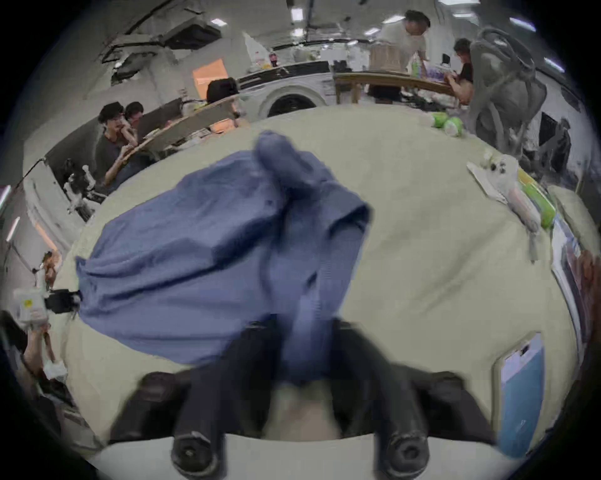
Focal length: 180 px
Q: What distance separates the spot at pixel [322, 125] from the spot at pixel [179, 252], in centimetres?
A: 43.4 cm
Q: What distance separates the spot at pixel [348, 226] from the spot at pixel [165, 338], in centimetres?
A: 15.9 cm
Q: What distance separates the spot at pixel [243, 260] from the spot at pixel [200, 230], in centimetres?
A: 5.5 cm
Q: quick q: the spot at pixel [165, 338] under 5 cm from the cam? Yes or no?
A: no
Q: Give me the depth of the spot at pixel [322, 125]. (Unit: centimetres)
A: 39.5 cm
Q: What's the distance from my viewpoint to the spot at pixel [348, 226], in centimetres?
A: 12.8 cm
